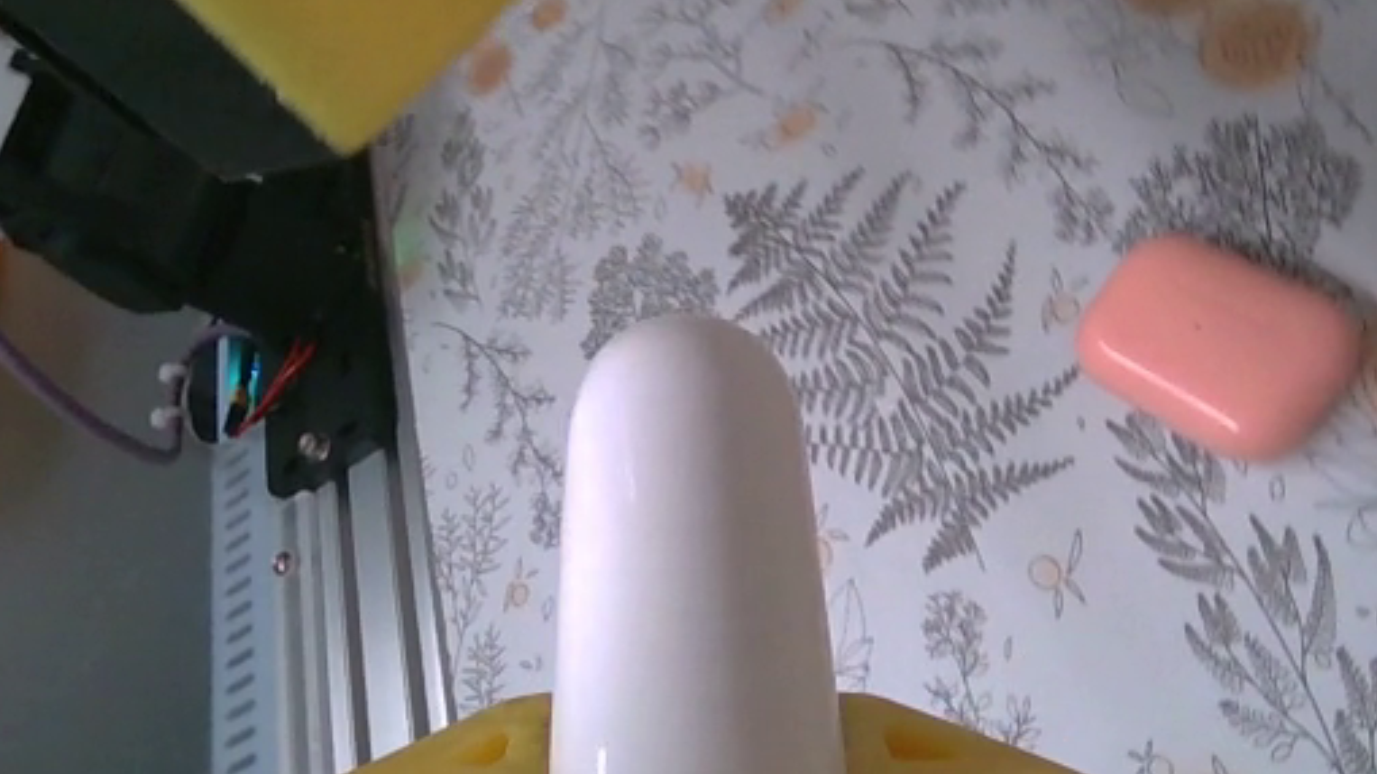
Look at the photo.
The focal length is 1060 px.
- If the coral-red case at column 1216, row 345 were dragged vertically to the bottom of the photo, would the bottom-left quarter contain it?
= no
- Would the coral-red case at column 1216, row 345 be on the right or left hand side of a person facing the camera head-on?
= left
